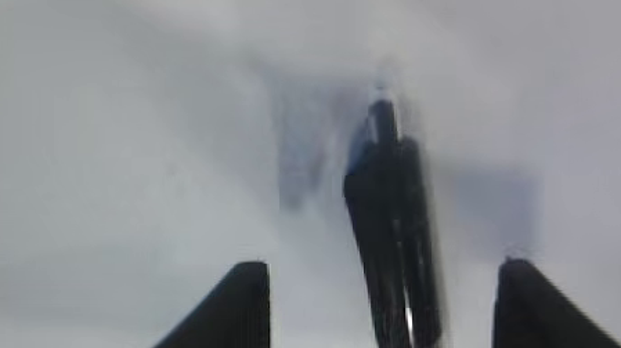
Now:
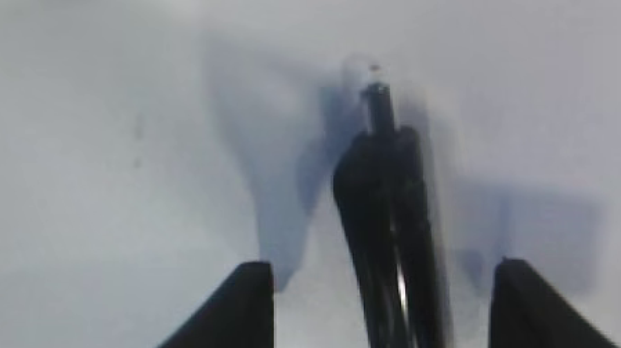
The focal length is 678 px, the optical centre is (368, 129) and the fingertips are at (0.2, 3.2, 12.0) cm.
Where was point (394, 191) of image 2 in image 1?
[397, 193]
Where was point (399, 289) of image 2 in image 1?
[401, 281]
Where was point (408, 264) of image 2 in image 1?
[409, 258]
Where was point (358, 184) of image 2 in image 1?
[366, 188]
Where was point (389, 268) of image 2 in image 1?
[393, 263]
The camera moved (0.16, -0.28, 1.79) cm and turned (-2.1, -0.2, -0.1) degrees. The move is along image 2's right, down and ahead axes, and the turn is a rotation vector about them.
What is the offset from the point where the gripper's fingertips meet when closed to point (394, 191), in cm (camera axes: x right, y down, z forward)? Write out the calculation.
In image 1: (397, 193)
Lens distortion: small
With the camera's turn undone = (397, 193) rotated by (2.1, 0.2, 0.1) degrees = (399, 168)
Shift in y = 168 - 191 = -23 px
Pixels from centre = 168 - 129 = 39 px
Depth = (focal length × move down - pixels from centre × move ahead) / shift = (678 × (-0.28) - 39 × 1.79) / (-23) = (-189.84 - 69.81) / (-23) = -259.65 / (-23) = 11.3 cm
Right of the camera = (x - centre x) × depth / focal length = (394 - 368) × 11.3 / 678 = 0.4 cm
Down from the camera = (y - centre y) × depth / focal length = (191 - 129) × 11.3 / 678 = 1.0 cm
From the fingertips = (right, down, depth) - fingertips = (0.4, 1.0, 11.3) - (0.2, 3.2, 12.0) = (0.2, -2.2, -0.7) cm
Would closing now pinch that exact spot? no
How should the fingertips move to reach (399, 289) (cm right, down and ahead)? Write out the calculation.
In image 1: (401, 281)
Lens distortion: small
With the camera's turn undone = (401, 281) rotated by (2.1, 0.2, 0.1) degrees = (403, 255)
Shift in y = 255 - 289 = -34 px
Pixels from centre = 255 - 129 = 126 px
Depth = (focal length × move down - pixels from centre × move ahead) / shift = (678 × (-0.28) - 126 × 1.79) / (-34) = (-189.84 - 225.54) / (-34) = -415.38 / (-34) = 12.2 cm
Right of the camera = (x - centre x) × depth / focal length = (399 - 368) × 12.2 / 678 = 0.6 cm
Down from the camera = (y - centre y) × depth / focal length = (289 - 129) × 12.2 / 678 = 2.9 cm
From the fingertips = (right, down, depth) - fingertips = (0.6, 2.9, 12.2) - (0.2, 3.2, 12.0) = (0.4, -0.3, 0.2) cm
Would closing now pinch that exact spot? yes
